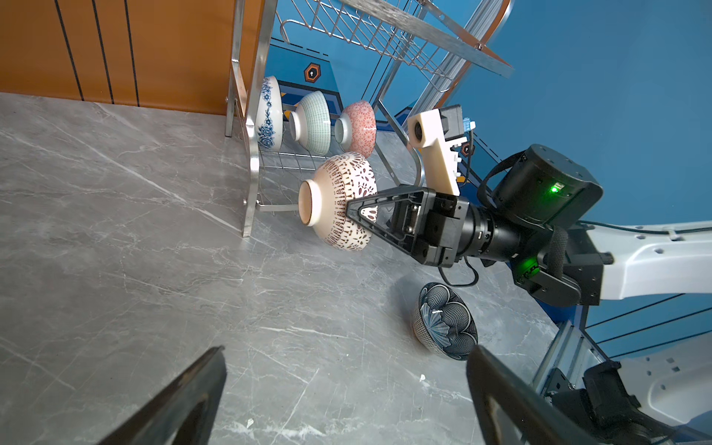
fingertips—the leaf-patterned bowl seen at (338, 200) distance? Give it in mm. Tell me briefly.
Roughly 176mm.
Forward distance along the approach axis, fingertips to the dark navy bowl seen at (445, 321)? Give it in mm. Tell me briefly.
The dark navy bowl seen at (445, 321): 254mm.
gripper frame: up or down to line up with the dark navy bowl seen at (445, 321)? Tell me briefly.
Move the gripper down.
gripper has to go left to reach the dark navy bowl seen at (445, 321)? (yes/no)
No.
